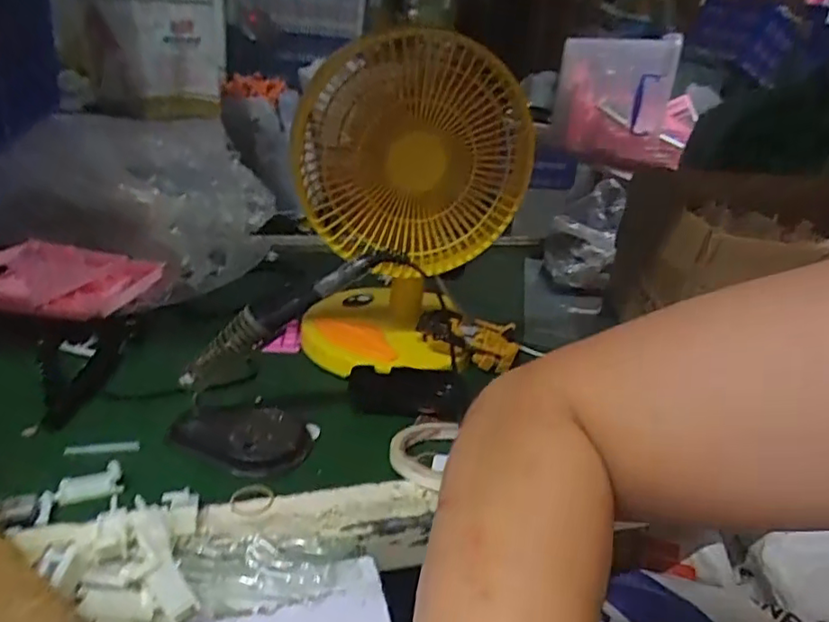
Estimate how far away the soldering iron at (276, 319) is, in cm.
46.8
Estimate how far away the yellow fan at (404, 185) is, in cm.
61.1
